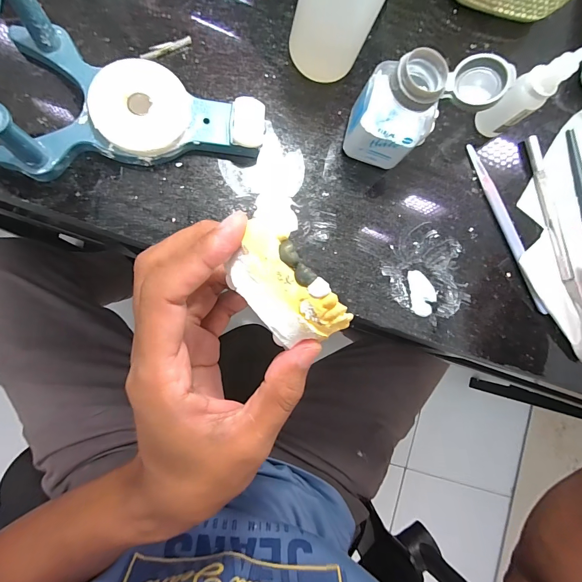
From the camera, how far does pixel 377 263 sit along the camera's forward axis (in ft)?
0.773

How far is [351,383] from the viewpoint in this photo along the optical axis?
513 millimetres

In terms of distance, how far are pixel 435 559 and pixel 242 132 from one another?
1.889 ft

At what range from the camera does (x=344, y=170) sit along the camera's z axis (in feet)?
0.773

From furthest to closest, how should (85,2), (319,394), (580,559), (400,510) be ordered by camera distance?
1. (400,510)
2. (319,394)
3. (580,559)
4. (85,2)

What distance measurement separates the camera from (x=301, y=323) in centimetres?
14.3

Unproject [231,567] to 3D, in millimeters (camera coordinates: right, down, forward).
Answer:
(-48, 224, 270)

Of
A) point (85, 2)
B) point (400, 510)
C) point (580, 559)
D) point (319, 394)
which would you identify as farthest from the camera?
point (400, 510)

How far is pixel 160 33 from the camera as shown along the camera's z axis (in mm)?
219

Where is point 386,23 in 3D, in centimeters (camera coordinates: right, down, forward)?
(7.3, -20.5, 25.5)

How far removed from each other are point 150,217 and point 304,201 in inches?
3.98

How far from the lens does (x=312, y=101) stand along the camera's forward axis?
9.30 inches

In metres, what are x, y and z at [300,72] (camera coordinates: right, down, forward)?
(0.007, -0.152, 0.231)

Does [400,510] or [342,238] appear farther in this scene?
[400,510]

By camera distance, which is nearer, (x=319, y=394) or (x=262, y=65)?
(x=262, y=65)

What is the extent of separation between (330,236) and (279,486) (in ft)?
1.000

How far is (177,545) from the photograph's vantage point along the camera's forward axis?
0.291 m

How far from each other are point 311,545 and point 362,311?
0.235m

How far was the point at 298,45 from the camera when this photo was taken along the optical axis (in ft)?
0.725

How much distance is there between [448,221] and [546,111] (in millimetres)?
132

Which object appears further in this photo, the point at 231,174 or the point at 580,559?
the point at 580,559

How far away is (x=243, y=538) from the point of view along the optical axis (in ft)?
1.007
